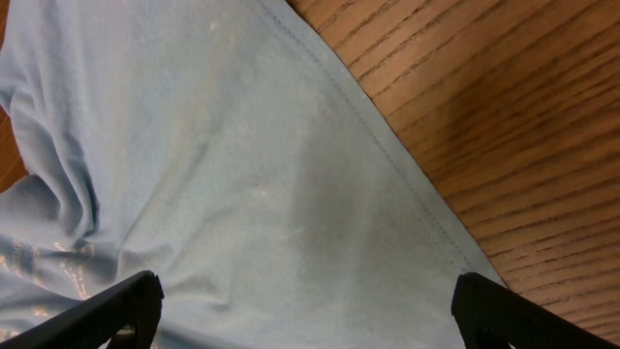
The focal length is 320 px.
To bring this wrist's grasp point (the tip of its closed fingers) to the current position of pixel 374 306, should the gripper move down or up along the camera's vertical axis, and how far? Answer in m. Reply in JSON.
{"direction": "down", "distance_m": 0.044}

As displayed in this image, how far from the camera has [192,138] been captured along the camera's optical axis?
0.639 ft

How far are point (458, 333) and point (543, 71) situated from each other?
0.137m

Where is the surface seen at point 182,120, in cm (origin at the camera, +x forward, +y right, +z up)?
(19.4, -7.7, 3.2)

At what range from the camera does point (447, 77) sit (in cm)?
13.9

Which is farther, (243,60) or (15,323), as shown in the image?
(15,323)

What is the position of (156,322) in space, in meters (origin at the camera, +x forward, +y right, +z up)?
(0.093, -0.045, -0.045)

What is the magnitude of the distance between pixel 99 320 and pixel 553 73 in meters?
0.172

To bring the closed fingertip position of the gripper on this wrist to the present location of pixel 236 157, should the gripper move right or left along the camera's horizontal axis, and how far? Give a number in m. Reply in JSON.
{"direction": "left", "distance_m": 0.042}

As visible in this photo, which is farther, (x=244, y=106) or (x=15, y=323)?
(x=15, y=323)

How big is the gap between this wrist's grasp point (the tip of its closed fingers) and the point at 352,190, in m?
0.082

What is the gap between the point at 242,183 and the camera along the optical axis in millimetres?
192

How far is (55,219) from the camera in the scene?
0.880 feet

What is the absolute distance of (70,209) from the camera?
10.06 inches

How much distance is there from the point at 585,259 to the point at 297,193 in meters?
0.140

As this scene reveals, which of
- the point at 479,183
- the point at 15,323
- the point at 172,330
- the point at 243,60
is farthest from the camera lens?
the point at 15,323

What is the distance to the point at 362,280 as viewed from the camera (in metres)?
0.182

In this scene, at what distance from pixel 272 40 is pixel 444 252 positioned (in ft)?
0.460

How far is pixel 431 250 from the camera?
6.43 inches

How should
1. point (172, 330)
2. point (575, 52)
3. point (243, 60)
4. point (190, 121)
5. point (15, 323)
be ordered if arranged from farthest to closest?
point (15, 323), point (172, 330), point (190, 121), point (243, 60), point (575, 52)

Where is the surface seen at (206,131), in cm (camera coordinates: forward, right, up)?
(19.0, -6.1, 2.5)

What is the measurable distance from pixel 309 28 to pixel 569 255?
161 mm

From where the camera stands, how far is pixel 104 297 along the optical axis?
7.3 centimetres

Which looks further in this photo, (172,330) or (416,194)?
(172,330)

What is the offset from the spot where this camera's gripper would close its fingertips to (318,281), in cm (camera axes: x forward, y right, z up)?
(9.8, 0.7, -3.2)

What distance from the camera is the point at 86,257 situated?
10.55 inches

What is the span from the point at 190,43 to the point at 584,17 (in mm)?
182
